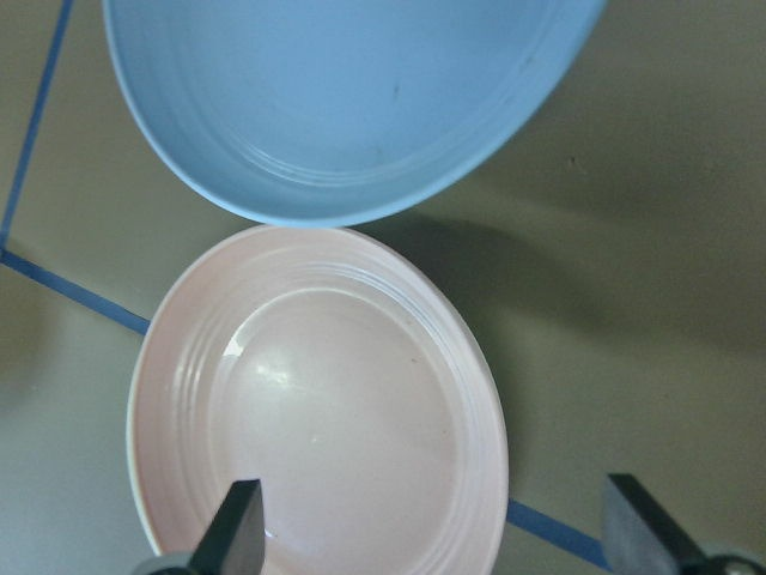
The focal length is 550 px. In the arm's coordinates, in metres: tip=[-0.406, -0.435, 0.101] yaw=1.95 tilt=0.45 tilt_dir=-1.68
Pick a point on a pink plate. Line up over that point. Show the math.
Pink plate: pixel (324, 419)
Going straight down, the gripper lands at: (497, 436)
Error right in the picture ~ -0.092 m
Error up in the picture ~ 0.002 m
Picture right, in the arm's axes = (cos(yaw), sin(yaw)) = (cos(1.95), sin(1.95)) = (-0.370, 0.929)
Picture up, in the arm's axes = (-sin(yaw), cos(yaw)) = (-0.929, -0.370)
Move = error right * picture right + error up * picture up = -0.092 * (-0.370, 0.929) + 0.002 * (-0.929, -0.370) = (0.032, -0.086) m
Target = tip + move = (-0.406, -0.435) + (0.032, -0.086) = (-0.374, -0.521) m
Distance to move = sqrt(0.032**2 + (-0.086)**2) = 0.092 m
Lined up before the move (within 0.02 m)? 0.092 >= 0.02, so no
